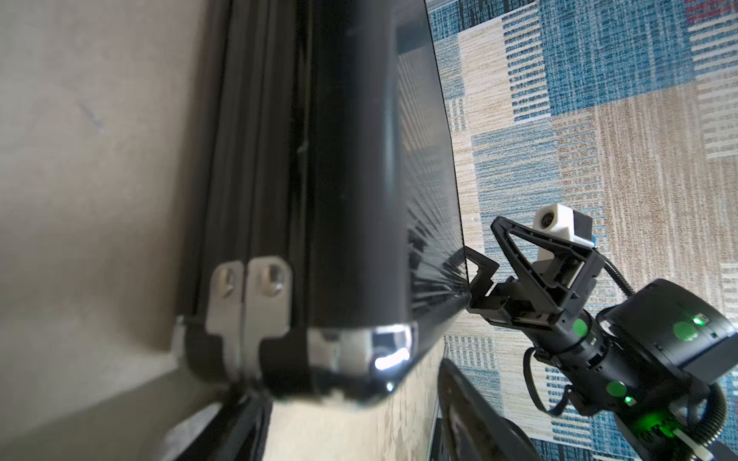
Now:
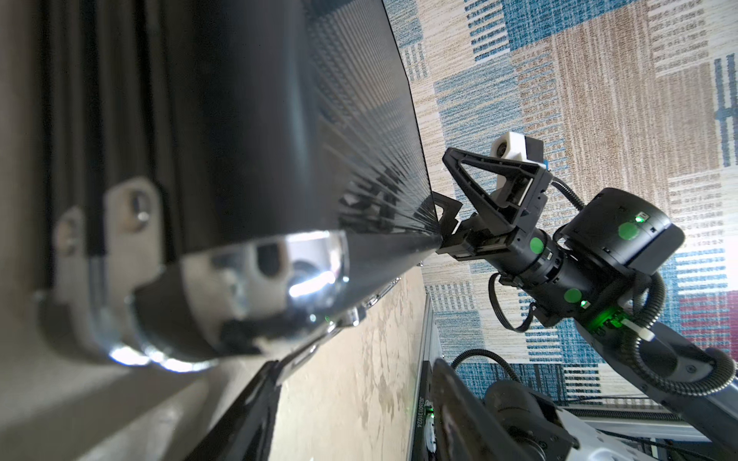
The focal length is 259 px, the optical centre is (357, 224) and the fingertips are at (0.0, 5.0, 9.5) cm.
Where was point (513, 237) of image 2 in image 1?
[557, 317]
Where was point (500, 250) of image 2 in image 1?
[540, 326]
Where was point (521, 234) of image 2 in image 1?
[567, 316]
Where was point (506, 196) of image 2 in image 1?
[554, 275]
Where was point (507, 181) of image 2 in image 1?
[556, 259]
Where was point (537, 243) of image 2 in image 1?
[581, 325]
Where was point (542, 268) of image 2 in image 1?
[584, 353]
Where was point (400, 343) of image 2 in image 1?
[418, 395]
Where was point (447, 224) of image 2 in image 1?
[481, 285]
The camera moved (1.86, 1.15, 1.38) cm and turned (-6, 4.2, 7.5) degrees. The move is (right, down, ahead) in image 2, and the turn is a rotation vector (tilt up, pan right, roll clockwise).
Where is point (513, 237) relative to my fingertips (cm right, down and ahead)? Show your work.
Same point in image 1: (557, 317)
Lens distortion: small, but non-square pixels can throw off triangulation
Depth ≈ 22.7 cm
Right of the camera = (x − centre x) × depth / focal length = (513 − 357) × 22.7 / 259 = 13.7 cm
Down from the camera = (y − centre y) × depth / focal length = (237 − 224) × 22.7 / 259 = 1.1 cm
From the fingertips = (right, down, depth) − fingertips = (13.7, 1.1, 22.7) − (0.0, 5.0, 9.5) = (13.7, -3.9, 13.2) cm
Between the fingers? no
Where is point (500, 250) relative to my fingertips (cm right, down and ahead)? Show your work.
Same point in image 1: (540, 326)
Lens distortion: small, but non-square pixels can throw off triangulation
Depth ≈ 25.0 cm
Right of the camera = (x − centre x) × depth / focal length = (500 − 357) × 25.0 / 259 = 13.8 cm
Down from the camera = (y − centre y) × depth / focal length = (250 − 224) × 25.0 / 259 = 2.5 cm
From the fingertips = (right, down, depth) − fingertips = (13.8, 2.5, 25.0) − (0.0, 5.0, 9.5) = (13.8, -2.5, 15.5) cm
Between the fingers? no
